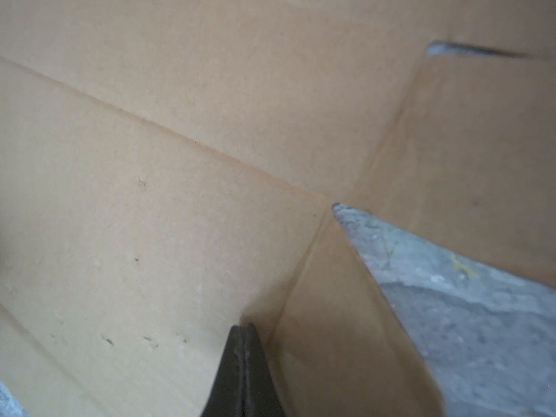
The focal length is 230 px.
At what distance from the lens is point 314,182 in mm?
83

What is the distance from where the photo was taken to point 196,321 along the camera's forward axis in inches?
4.00

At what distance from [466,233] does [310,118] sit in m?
0.056

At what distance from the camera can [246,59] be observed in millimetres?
82

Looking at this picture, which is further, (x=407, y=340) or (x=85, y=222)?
(x=85, y=222)

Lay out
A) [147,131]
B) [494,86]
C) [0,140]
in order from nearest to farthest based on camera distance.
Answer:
[494,86] → [147,131] → [0,140]

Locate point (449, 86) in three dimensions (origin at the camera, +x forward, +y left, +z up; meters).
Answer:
(0.074, -0.047, 0.032)

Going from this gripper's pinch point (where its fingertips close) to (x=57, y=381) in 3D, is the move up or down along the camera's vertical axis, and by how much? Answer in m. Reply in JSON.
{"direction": "down", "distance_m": 0.057}

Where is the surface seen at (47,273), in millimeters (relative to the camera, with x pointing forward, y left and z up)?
(121, 139, -37)

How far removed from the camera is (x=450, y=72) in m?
0.073

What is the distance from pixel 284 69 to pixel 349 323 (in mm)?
86

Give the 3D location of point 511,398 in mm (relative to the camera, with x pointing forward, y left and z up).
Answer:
(82, -67, -52)

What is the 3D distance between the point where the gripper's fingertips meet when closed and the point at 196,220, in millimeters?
48

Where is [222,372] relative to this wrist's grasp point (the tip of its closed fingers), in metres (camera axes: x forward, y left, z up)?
(-0.026, 0.000, 0.004)

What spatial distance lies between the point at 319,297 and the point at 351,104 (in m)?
0.063

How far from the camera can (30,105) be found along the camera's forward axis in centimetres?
10.8

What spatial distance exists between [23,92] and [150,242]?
0.368ft

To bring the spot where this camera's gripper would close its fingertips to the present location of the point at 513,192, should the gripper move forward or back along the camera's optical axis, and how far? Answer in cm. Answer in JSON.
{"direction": "back", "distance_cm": 1.9}

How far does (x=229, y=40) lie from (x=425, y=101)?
0.066 meters

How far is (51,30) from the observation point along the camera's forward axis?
0.325ft

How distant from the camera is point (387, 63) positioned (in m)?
0.075

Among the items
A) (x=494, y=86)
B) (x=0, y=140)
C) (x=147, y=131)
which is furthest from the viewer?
(x=0, y=140)

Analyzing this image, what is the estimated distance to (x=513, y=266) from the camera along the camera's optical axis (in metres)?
0.077

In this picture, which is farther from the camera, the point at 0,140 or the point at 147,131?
the point at 0,140

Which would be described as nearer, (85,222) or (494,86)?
(494,86)

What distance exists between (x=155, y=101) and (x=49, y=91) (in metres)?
0.070

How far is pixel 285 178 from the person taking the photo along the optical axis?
84 mm
